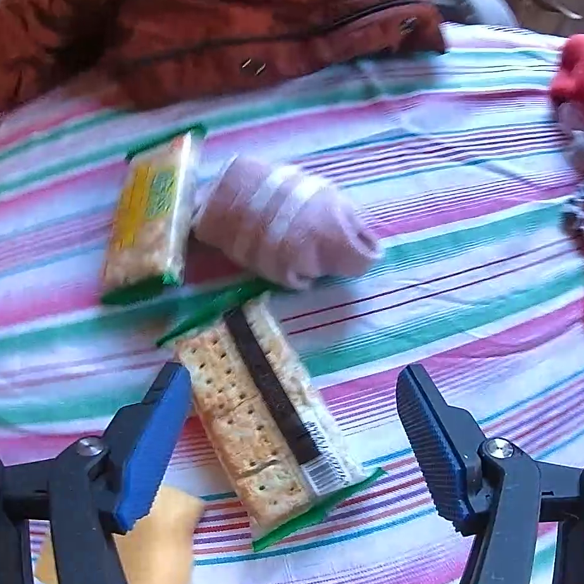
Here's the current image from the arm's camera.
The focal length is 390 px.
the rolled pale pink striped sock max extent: 3.6 inches
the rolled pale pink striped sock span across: 2.2 inches
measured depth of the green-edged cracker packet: 7.7 inches
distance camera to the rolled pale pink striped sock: 6.9 inches
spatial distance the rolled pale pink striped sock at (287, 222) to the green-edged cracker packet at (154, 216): 2.9 inches
